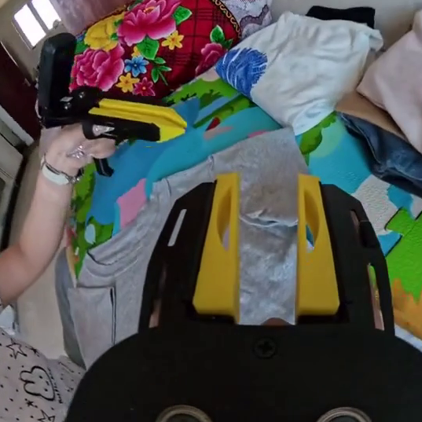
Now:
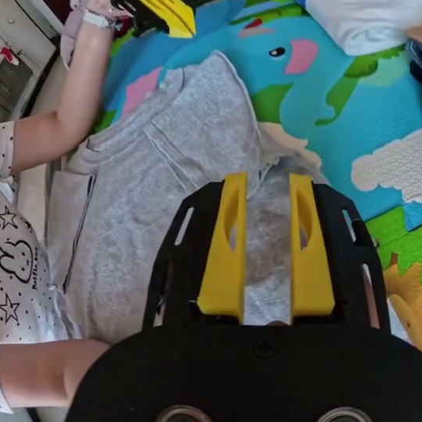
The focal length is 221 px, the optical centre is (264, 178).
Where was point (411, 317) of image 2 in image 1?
[407, 319]
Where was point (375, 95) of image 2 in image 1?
[325, 163]
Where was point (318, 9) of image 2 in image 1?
[263, 100]
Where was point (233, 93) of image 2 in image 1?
hidden
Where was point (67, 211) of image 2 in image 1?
[95, 322]
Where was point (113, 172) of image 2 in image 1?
[133, 281]
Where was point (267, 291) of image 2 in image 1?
hidden
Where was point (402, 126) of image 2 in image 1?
[353, 181]
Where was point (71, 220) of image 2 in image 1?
[101, 329]
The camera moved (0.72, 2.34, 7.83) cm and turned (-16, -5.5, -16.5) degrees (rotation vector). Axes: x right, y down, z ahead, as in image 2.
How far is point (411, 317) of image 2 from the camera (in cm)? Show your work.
Same point in image 1: (407, 319)
Lens distortion: too large to triangulate
Estimated depth ~ 16.3 cm
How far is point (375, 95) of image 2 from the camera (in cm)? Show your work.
Same point in image 1: (325, 163)
Lens distortion: too large to triangulate
Estimated depth ~ 27.3 cm
